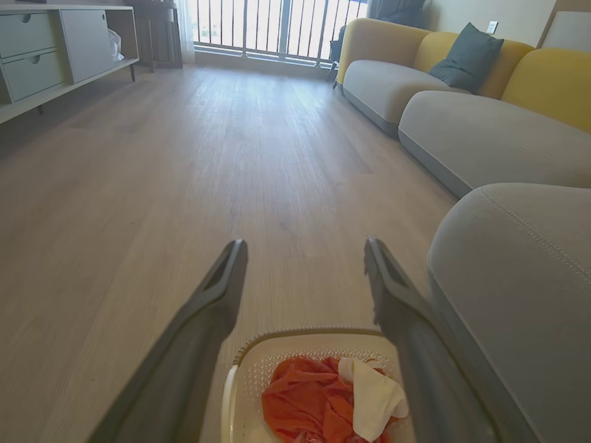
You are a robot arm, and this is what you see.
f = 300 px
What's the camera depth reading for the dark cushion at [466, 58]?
Around 5 feet.
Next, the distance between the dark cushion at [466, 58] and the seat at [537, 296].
approx 6 feet
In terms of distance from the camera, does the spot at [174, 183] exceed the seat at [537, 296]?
yes
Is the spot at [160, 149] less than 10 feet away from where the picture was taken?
yes
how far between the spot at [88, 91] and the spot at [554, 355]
My estimate is 8 feet.
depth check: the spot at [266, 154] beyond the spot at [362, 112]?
no
